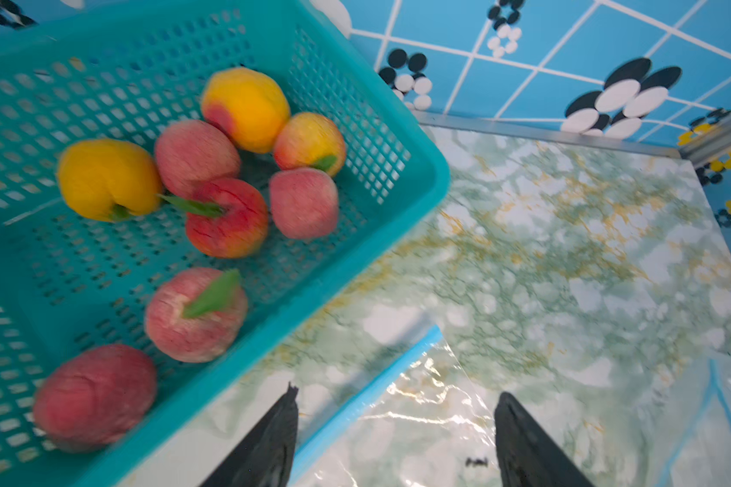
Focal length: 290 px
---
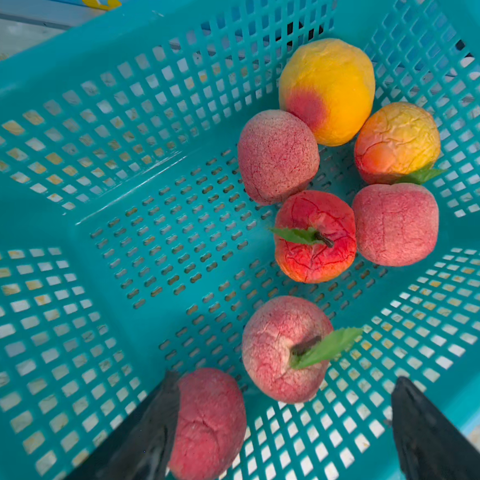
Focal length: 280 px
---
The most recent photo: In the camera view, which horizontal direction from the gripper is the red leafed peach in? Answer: Right.
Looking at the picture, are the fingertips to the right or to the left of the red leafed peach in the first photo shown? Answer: Right.
